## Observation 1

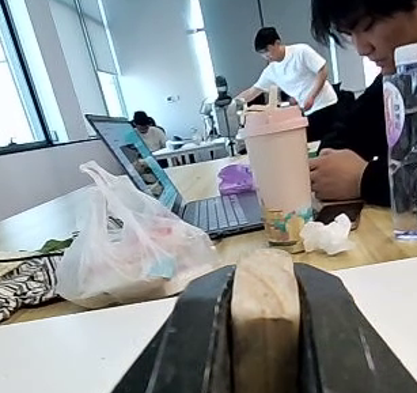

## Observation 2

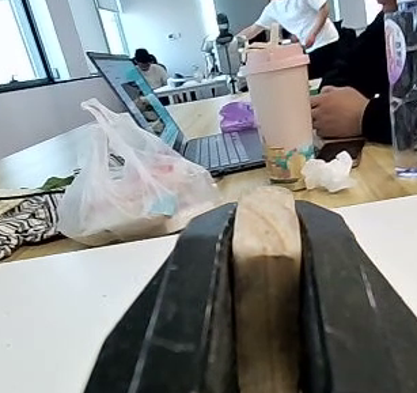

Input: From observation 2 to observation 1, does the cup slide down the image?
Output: Yes
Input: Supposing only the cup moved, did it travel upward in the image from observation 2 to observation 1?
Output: No
